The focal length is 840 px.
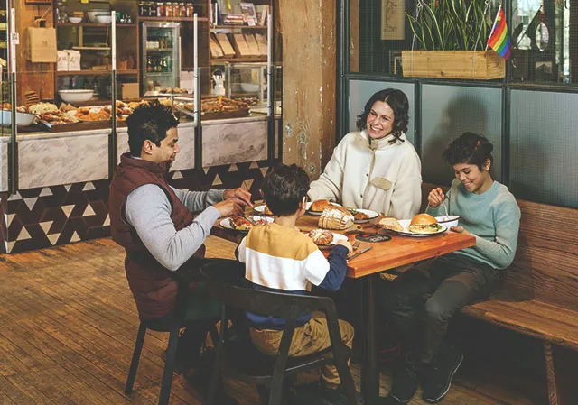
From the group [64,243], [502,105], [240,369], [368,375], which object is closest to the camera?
[240,369]

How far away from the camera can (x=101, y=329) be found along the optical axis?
15.1 feet

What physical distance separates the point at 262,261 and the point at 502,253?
4.05 ft

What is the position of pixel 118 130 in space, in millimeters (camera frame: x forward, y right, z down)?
(6578, -1331, -565)

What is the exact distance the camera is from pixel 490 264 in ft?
12.4

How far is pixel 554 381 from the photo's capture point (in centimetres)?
336

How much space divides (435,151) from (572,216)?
3.23ft

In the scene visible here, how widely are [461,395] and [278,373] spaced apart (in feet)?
3.92

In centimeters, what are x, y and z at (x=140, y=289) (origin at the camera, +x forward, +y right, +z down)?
(338, -60, 35)

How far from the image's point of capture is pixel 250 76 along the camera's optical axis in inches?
289

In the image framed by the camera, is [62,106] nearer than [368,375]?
No

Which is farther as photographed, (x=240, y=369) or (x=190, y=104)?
(x=190, y=104)

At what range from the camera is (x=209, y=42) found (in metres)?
8.43

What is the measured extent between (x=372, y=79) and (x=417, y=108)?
0.37m

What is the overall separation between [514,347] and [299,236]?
5.31ft

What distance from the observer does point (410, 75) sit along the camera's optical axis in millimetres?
4574

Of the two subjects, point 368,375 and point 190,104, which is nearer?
point 368,375

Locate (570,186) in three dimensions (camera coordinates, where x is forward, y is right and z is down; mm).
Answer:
(3959, 1324, -76)

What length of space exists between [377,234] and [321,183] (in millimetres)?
983

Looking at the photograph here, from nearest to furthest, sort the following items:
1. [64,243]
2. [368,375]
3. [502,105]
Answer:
[368,375] → [502,105] → [64,243]

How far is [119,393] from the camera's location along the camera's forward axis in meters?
3.78

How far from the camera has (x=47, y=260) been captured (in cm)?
607

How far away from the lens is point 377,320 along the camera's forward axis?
3.45m
